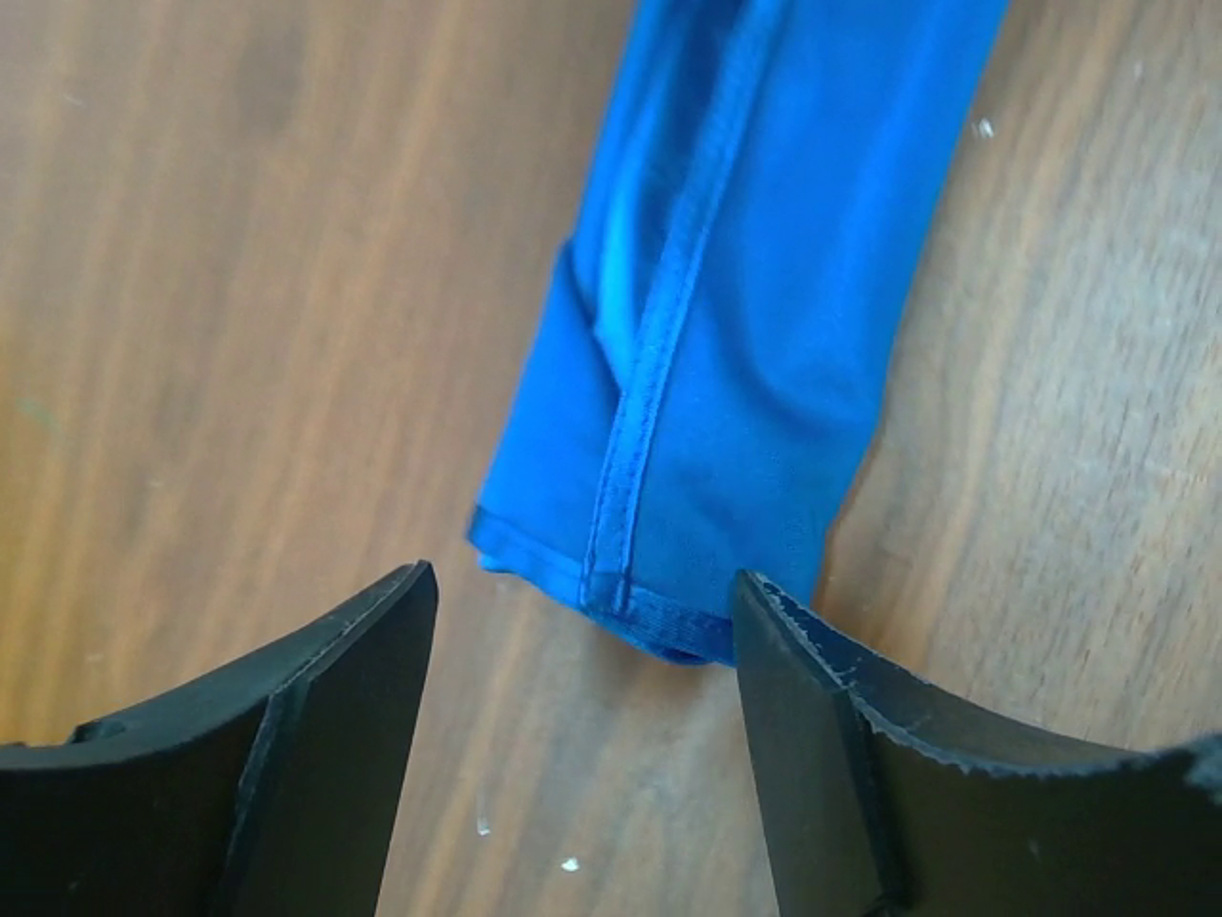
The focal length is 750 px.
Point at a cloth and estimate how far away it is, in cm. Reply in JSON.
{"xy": [694, 419], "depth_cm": 16.1}
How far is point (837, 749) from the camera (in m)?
0.080
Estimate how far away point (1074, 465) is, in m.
0.156
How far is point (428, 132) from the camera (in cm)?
21.6
